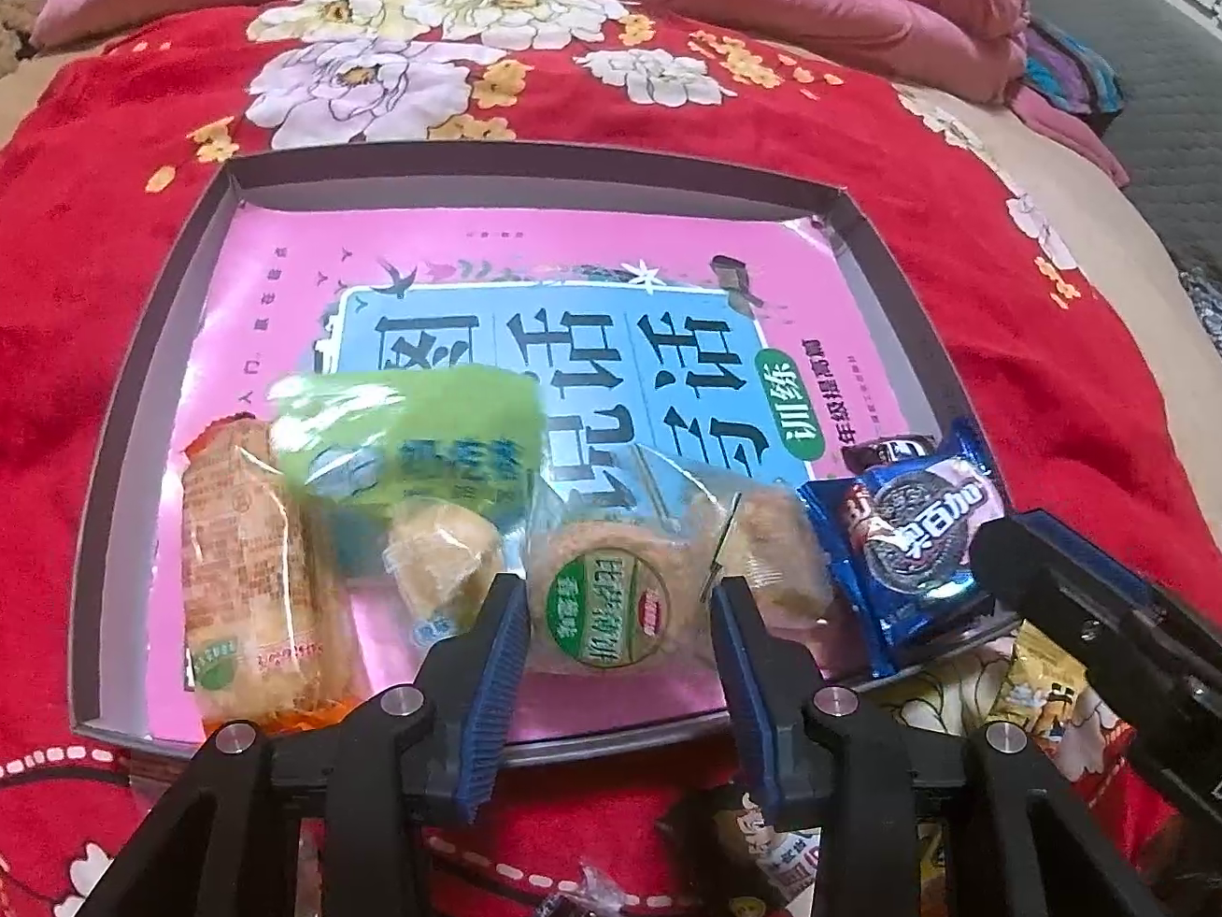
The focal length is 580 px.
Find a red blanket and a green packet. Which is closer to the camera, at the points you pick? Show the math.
Red blanket: at (1059, 386), depth ≈ 26.5 cm
Green packet: at (364, 440), depth ≈ 13.0 cm
Comparison: 13.0 < 26.5
Answer: green packet
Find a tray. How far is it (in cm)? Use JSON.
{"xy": [474, 179], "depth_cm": 23.1}
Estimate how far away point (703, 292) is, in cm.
24.1
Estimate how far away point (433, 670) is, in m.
0.09
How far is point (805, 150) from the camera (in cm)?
31.5
